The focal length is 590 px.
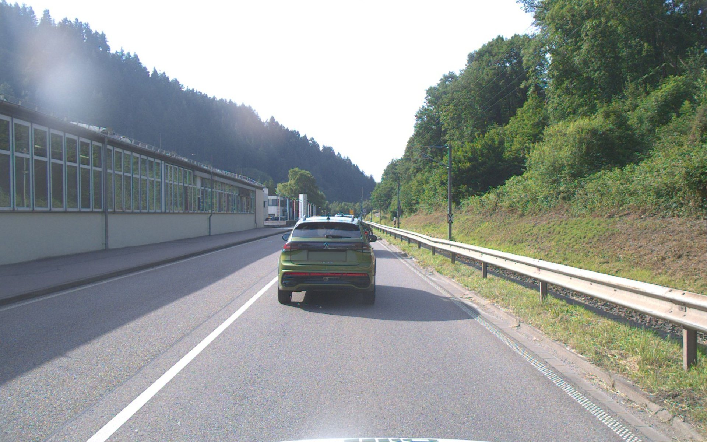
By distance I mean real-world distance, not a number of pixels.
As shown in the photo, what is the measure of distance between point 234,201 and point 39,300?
38441 mm

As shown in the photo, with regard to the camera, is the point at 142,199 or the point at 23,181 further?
the point at 142,199

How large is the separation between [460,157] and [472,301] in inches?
2516

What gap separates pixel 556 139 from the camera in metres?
42.6

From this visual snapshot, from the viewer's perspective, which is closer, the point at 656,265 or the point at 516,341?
the point at 516,341

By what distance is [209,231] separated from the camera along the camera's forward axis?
128 feet

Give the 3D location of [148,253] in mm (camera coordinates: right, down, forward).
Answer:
(-7691, 1249, 21650)

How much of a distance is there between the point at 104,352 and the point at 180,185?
26652mm

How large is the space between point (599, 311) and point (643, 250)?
16.1 m

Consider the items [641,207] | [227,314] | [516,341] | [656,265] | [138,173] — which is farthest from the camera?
[641,207]

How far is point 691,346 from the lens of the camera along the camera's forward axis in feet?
18.0

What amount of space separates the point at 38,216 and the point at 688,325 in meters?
17.2

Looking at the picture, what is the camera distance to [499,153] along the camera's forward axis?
73.2 meters

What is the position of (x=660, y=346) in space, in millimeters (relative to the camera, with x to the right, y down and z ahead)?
(3039, 1238, 6002)

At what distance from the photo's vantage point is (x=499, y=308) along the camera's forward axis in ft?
32.2

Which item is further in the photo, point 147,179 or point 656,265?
point 147,179

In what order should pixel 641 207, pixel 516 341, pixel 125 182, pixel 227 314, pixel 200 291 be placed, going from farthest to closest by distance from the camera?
pixel 641 207
pixel 125 182
pixel 200 291
pixel 227 314
pixel 516 341

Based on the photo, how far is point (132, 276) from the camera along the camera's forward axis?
584 inches

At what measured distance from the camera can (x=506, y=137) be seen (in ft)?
251

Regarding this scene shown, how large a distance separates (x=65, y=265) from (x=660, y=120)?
1668 inches

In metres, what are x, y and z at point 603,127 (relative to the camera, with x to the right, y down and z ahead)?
(16.62, -5.84, 40.44)

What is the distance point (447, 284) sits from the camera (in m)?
14.0

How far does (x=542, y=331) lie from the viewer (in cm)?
771
